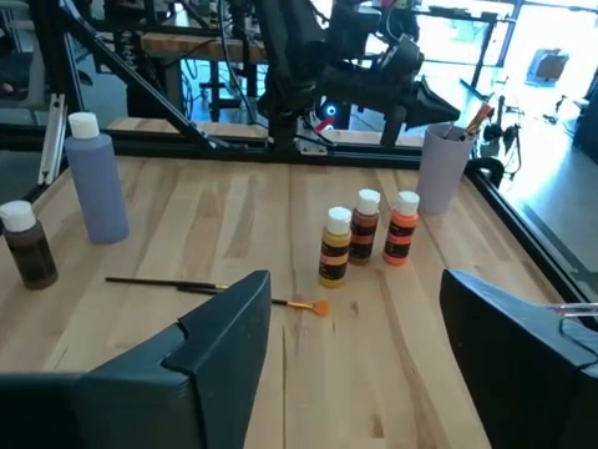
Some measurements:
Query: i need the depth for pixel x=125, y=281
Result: 486 mm
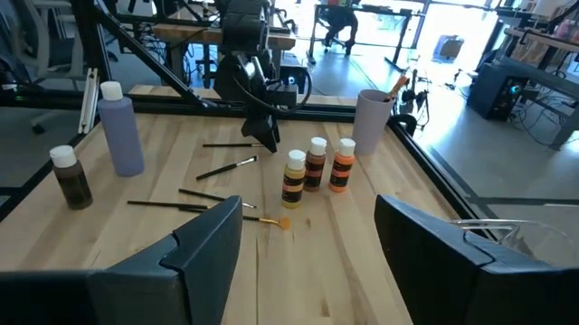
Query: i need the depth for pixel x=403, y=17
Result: 4062 mm
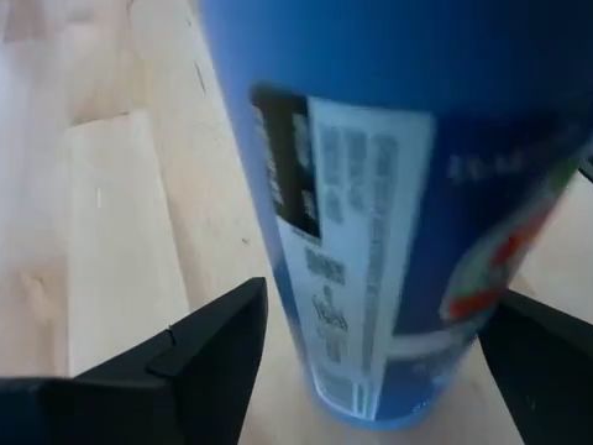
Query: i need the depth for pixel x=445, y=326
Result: 67 mm
